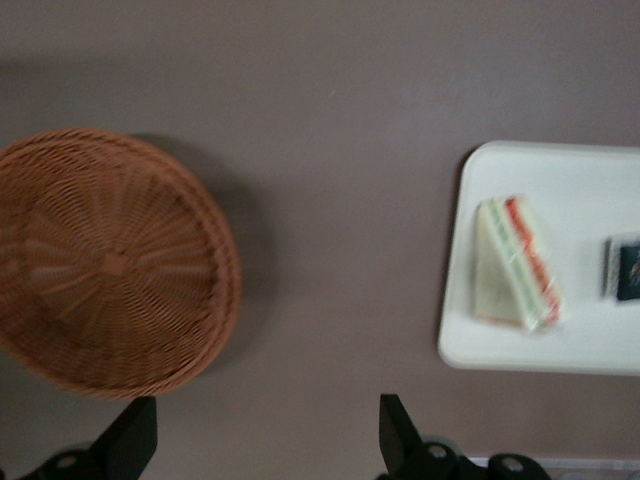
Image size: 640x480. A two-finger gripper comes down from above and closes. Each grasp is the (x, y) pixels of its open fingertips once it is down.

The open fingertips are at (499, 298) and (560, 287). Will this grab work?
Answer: Yes

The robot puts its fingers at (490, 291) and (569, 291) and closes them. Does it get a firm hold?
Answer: Yes

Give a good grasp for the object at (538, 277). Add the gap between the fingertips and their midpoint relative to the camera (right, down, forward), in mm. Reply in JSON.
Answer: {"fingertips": [[503, 291], [556, 287]], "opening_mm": 55, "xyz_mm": [211, 45, 394]}

